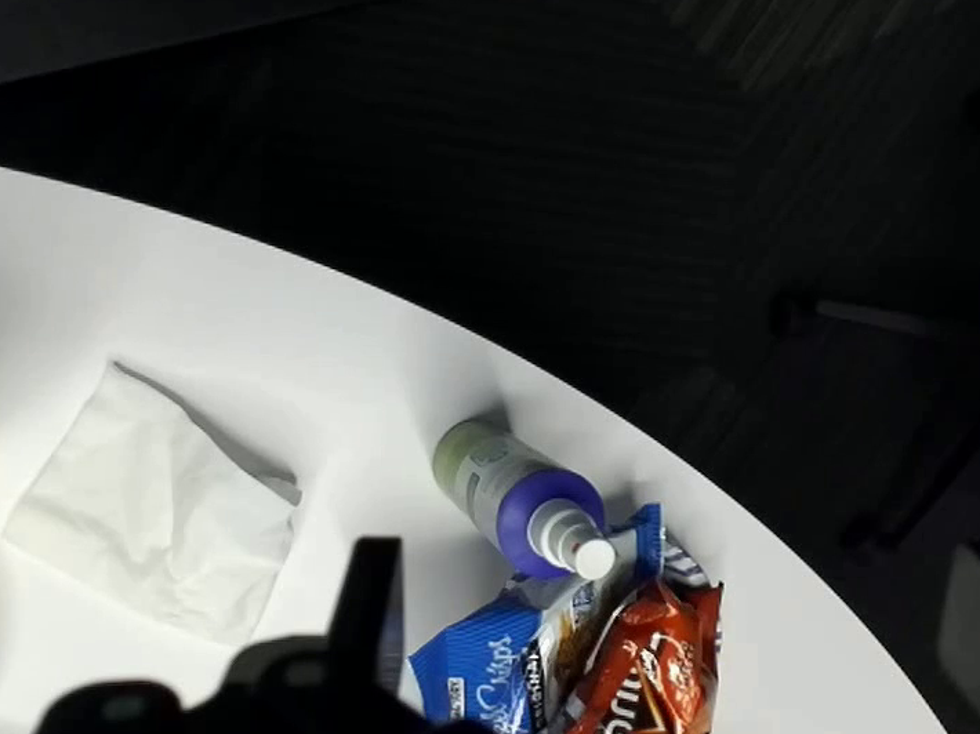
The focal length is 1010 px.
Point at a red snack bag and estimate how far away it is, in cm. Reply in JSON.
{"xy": [645, 694], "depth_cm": 55.1}
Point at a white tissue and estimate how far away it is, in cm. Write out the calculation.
Position in the image: (142, 515)
Edge pixels: (55, 449), (277, 574)
Apparent span = sqrt((277 - 55)^2 + (574 - 449)^2) = 255 px
Physical span: about 13.0 cm
Distance = focal length * physical span / apparent span = 1010 * 13.0 / 255 = 51.5 cm
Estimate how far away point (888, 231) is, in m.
1.522
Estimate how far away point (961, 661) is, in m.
0.154
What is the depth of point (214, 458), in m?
0.522
